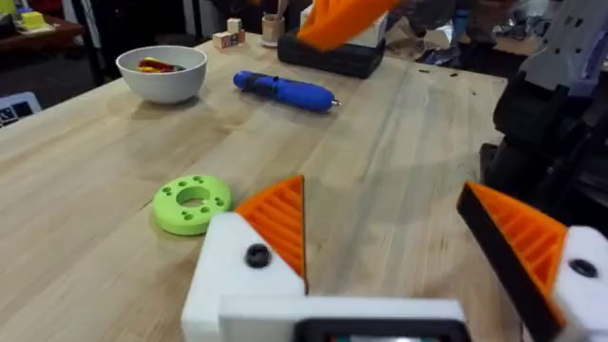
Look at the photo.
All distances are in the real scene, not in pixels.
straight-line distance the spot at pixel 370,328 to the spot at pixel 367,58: 735 mm
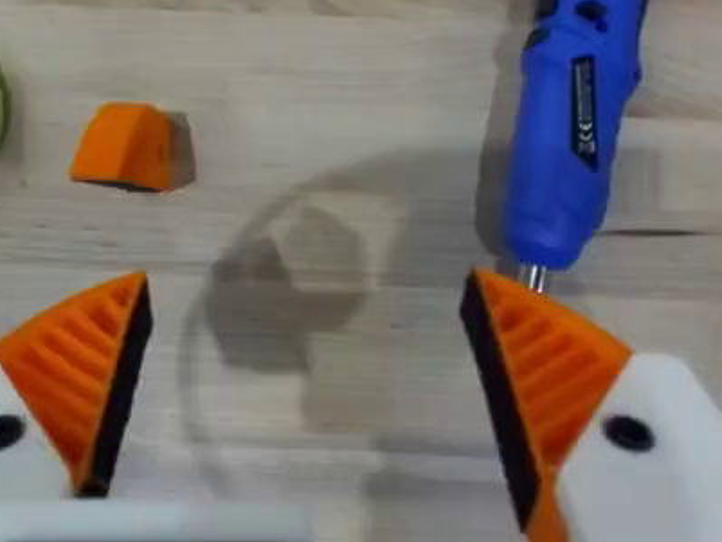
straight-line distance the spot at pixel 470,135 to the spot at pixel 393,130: 40 mm
